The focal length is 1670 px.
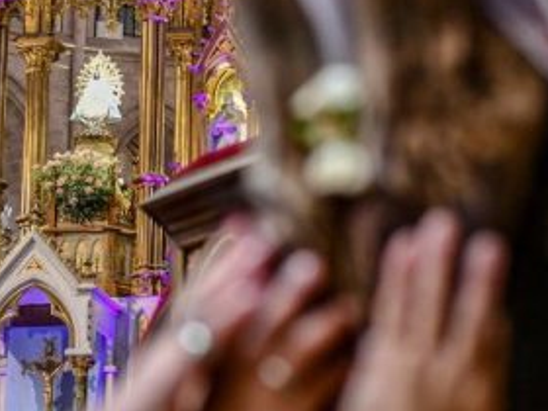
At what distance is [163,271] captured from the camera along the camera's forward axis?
7183mm

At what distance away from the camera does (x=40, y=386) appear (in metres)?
7.17

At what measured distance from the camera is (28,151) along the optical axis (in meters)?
7.90

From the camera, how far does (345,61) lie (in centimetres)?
61

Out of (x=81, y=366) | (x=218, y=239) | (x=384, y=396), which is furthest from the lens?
(x=81, y=366)

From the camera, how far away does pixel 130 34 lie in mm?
14443

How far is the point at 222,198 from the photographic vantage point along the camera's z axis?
4.43 ft

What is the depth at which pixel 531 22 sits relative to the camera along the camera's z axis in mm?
578

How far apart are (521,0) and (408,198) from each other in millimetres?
79

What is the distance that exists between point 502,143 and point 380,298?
69 mm

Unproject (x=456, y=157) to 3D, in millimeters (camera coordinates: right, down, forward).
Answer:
(63, -17, 579)

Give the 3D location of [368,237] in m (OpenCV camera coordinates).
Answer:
(0.03, 0.01, 0.59)

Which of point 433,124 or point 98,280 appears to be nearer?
point 433,124

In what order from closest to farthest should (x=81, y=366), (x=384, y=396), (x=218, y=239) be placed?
1. (x=384, y=396)
2. (x=218, y=239)
3. (x=81, y=366)

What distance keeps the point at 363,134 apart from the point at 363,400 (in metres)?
0.09

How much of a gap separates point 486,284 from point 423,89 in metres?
0.07

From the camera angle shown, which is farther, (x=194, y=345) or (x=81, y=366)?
(x=81, y=366)

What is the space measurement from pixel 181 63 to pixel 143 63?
0.17 metres

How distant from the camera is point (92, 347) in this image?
6.91m

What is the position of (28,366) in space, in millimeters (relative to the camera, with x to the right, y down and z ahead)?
(-1045, 689, 7172)

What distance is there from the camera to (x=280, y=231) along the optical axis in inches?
24.7

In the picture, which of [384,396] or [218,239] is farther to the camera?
[218,239]

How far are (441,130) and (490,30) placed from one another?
0.04 meters
